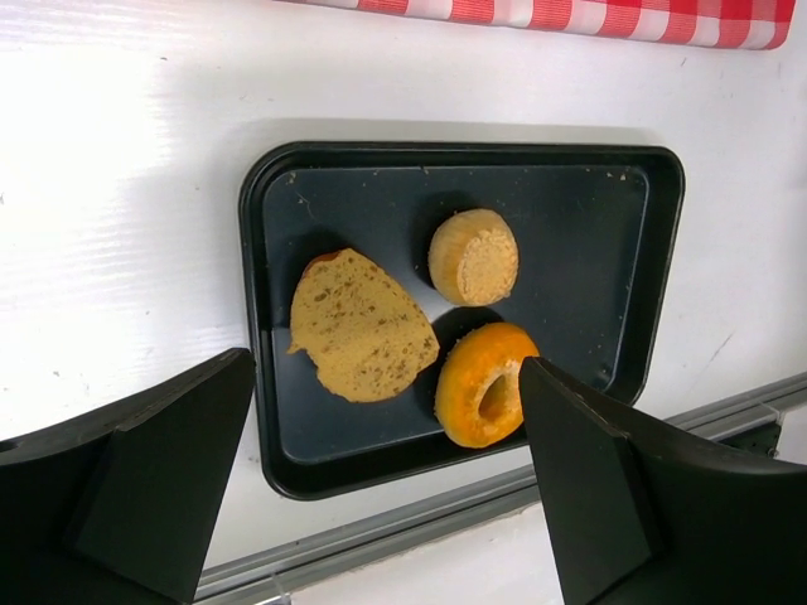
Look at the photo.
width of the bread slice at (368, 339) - 73 millimeters
